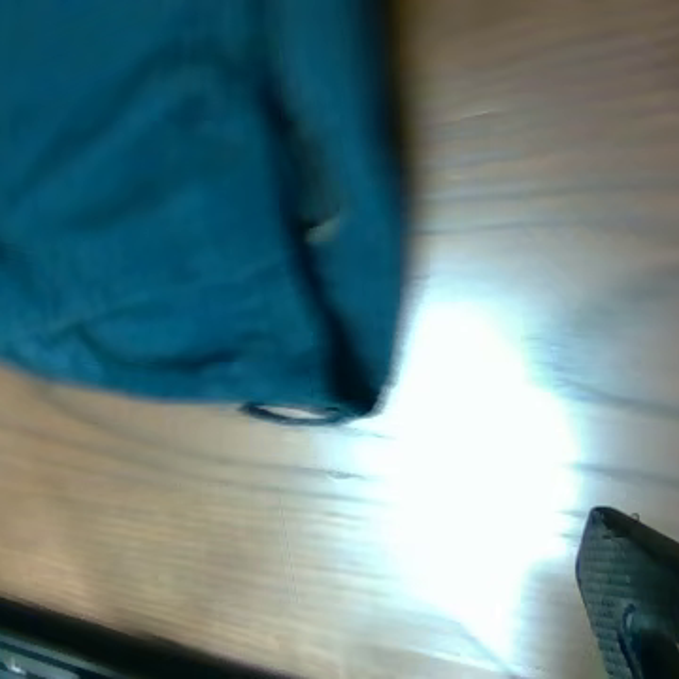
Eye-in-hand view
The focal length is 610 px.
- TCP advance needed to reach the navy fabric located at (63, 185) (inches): 7.1
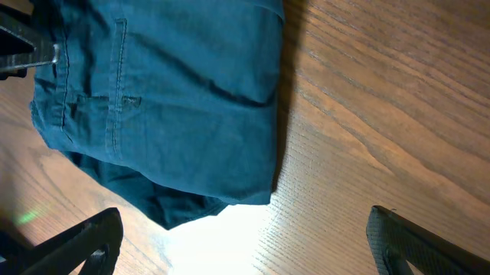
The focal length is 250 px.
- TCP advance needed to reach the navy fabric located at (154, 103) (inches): 5.8
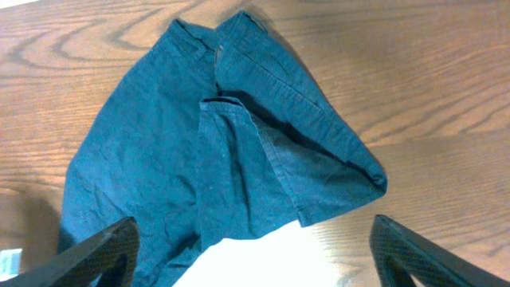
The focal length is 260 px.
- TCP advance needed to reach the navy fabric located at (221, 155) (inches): 11.5
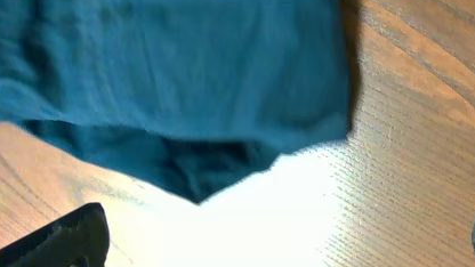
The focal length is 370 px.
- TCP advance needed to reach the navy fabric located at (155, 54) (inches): 5.7
